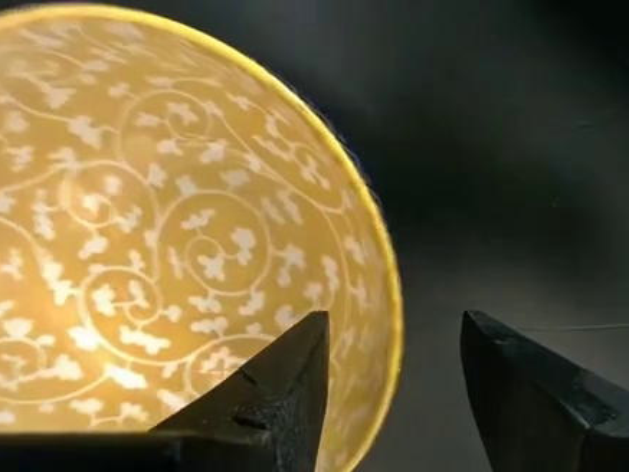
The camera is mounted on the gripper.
Q1. How far must the jaws travel forward to reach the level of the bowl located at [141, 215], in millimetres? Roughly is fine. Use a full sentence.
A1. Depth-wise, along the approach, the bowl located at [141, 215] lies in front of the fingers by 40 mm.

Q2. Should the hand be moved left or right to match up with the bowl located at [141, 215]? Use a full sentence.
A2. Relative to my fingers, the bowl located at [141, 215] is on my left.

Q3. According to the camera on the gripper, do we move up or down to point at the bowl located at [141, 215]? Use a full sentence.
A3. In the wrist camera frame, the gripper points at the bowl located at [141, 215] by going up.

